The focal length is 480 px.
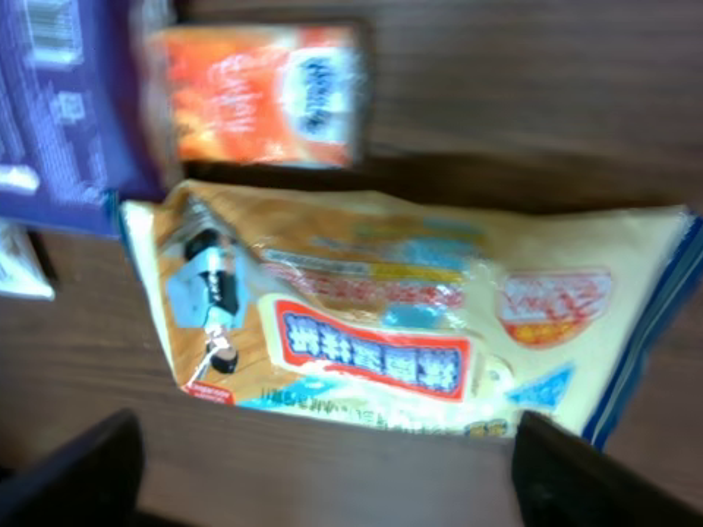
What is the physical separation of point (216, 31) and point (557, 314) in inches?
6.41

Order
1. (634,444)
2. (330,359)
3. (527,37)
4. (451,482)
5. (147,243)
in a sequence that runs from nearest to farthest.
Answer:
1. (527,37)
2. (147,243)
3. (330,359)
4. (634,444)
5. (451,482)

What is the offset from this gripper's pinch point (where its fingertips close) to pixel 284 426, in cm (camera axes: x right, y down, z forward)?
(-3.8, 7.2, 21.3)

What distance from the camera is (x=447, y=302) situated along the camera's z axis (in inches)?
7.41

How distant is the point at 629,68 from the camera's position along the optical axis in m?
0.167

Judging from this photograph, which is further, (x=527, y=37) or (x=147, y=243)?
(x=147, y=243)

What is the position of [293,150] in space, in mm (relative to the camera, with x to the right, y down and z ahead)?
(-22, -44, 182)

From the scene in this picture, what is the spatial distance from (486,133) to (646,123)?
2.14 inches

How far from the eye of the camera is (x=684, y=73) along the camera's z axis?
0.164 m

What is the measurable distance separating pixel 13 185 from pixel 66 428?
274mm

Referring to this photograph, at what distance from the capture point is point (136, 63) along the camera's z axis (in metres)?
0.165

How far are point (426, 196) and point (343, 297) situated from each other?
57 mm

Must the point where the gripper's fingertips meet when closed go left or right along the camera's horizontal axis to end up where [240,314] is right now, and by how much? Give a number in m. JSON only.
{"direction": "left", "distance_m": 0.045}

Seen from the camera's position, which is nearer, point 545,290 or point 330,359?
point 545,290

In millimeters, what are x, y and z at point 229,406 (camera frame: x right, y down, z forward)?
(-81, 95, 311)

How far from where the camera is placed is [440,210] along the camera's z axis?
7.53 inches

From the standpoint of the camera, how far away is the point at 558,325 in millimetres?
187

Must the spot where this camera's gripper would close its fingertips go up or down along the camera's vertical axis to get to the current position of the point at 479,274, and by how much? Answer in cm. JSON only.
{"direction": "up", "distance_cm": 3.0}

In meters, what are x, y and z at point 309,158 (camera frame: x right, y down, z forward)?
(-0.016, -0.041, 0.184)

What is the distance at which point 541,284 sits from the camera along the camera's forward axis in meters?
0.180

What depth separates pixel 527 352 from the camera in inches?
7.67

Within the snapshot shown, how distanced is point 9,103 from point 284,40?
0.104 metres

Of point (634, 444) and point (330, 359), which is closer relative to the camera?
point (330, 359)

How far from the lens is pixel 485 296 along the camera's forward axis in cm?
18.5

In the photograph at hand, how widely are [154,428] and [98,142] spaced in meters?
0.251

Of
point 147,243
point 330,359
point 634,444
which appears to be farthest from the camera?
point 634,444

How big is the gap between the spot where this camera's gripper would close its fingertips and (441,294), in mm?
103
